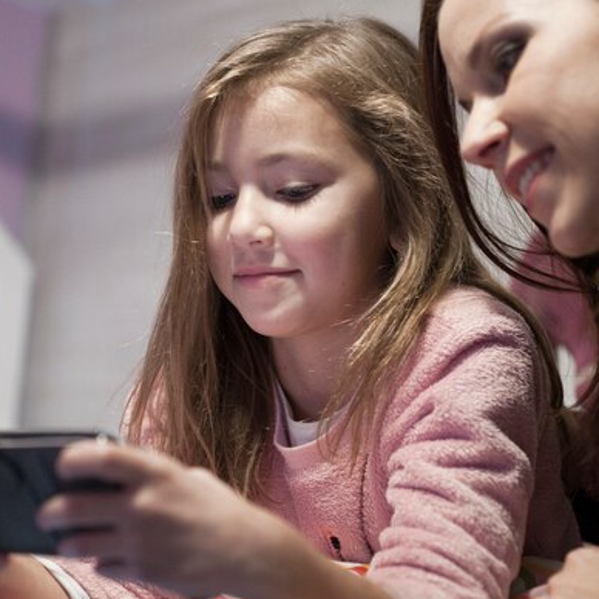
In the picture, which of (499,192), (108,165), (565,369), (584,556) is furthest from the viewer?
(108,165)

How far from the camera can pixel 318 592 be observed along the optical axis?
2.00 feet

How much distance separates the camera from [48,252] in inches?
90.4

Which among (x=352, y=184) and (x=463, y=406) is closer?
(x=463, y=406)

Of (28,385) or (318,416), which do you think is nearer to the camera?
(318,416)

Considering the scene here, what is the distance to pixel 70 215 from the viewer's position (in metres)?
2.28

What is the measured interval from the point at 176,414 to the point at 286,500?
0.39 feet

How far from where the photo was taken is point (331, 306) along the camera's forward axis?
96cm

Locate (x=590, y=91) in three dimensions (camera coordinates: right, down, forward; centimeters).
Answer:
(17, -12, 69)

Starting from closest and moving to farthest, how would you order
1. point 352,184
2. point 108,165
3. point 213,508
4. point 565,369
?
point 213,508, point 352,184, point 565,369, point 108,165

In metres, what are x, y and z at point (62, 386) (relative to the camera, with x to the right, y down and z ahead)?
(-0.43, 0.16, 2.20)

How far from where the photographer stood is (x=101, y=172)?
225cm

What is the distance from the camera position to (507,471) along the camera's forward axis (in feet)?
2.56

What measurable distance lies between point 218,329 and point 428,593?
1.41ft

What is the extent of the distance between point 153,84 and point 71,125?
0.21m

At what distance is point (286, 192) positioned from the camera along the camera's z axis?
0.94 metres

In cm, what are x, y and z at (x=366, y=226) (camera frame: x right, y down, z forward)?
(5, -6, 96)

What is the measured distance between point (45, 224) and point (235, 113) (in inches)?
55.4

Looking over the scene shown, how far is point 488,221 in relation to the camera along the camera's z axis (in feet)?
3.91

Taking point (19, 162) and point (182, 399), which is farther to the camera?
point (19, 162)

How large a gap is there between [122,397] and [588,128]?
4.79ft

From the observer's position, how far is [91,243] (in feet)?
7.32

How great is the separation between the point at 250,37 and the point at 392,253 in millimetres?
228
